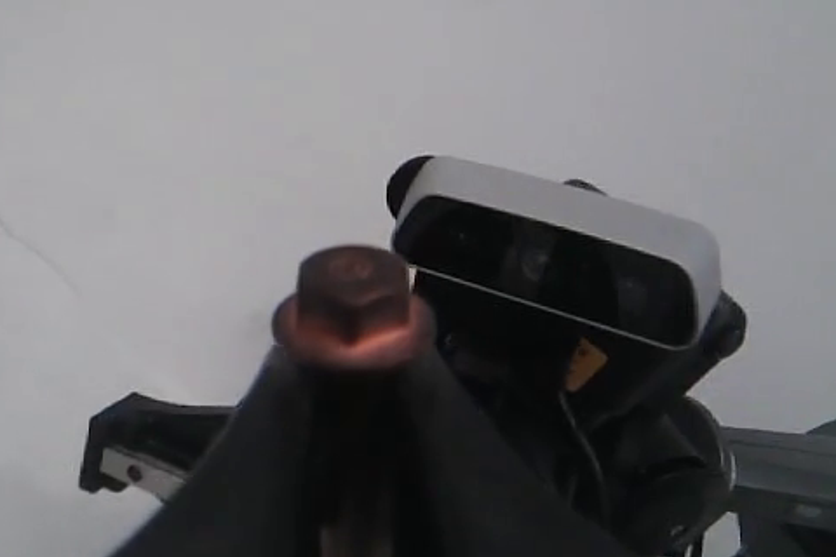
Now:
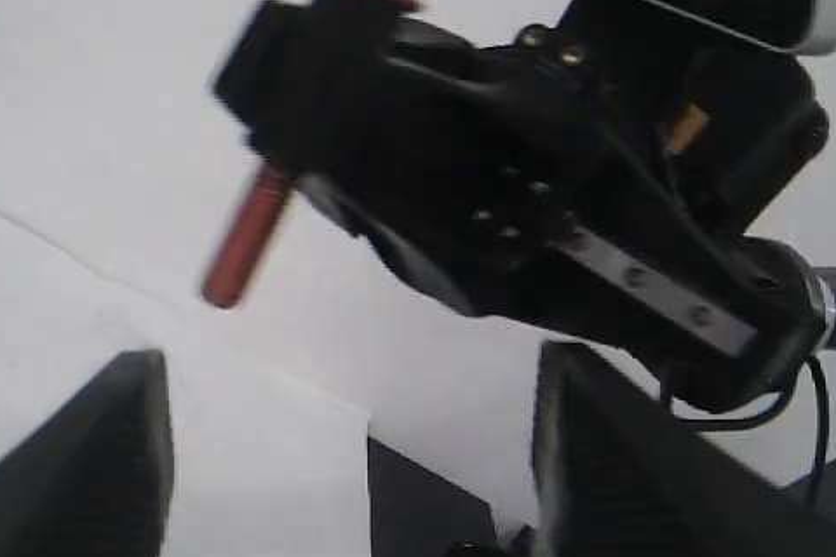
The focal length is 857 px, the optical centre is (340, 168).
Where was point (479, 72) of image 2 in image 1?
moved
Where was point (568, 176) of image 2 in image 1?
moved
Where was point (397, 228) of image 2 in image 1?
moved
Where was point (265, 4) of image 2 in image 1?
moved
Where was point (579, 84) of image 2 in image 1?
moved
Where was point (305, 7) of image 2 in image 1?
moved
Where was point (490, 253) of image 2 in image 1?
moved
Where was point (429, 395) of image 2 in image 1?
hidden
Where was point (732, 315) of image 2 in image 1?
moved
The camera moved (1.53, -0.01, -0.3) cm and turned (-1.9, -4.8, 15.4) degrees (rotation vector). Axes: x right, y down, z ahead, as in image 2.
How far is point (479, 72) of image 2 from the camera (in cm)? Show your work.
Same point in image 1: it moved, so can't triangulate
Depth by eye ≈ 21.2 cm
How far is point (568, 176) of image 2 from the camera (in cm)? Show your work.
Same point in image 1: it moved, so can't triangulate
Depth by eye ≈ 21.0 cm
